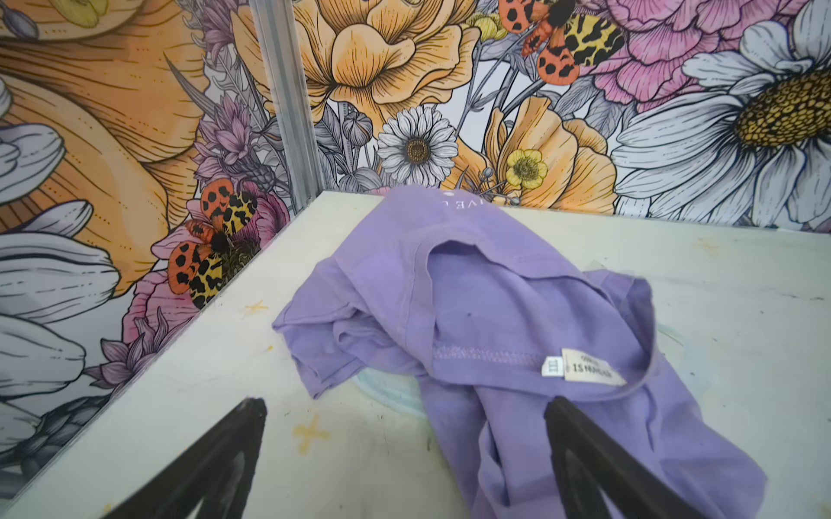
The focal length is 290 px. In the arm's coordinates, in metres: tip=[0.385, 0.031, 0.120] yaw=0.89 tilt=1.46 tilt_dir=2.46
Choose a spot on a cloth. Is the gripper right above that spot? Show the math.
Cloth: pixel (494, 305)
Spot straight below the gripper: below the image
Gap right in the image ≈ 0.060 m
Gap up in the image ≈ 0.090 m
Image right, in the arm's axes = (cos(yaw), sin(yaw)) = (cos(0.89), sin(0.89)) = (0.629, 0.777)
Image up, in the arm's axes = (-sin(yaw), cos(yaw)) = (-0.777, 0.629)
Move = gap right × image right + gap up × image up = 0.060 × (0.629, 0.777) + 0.090 × (-0.777, 0.629) = (-0.032, 0.103) m
Target = tip + move = (0.385, 0.031) + (-0.032, 0.103) = (0.353, 0.134) m
Length of the move = √((-0.032)² + 0.103²) = 0.108 m
Lined up (within 0.02 m)? 0.108 ≥ 0.02, so no
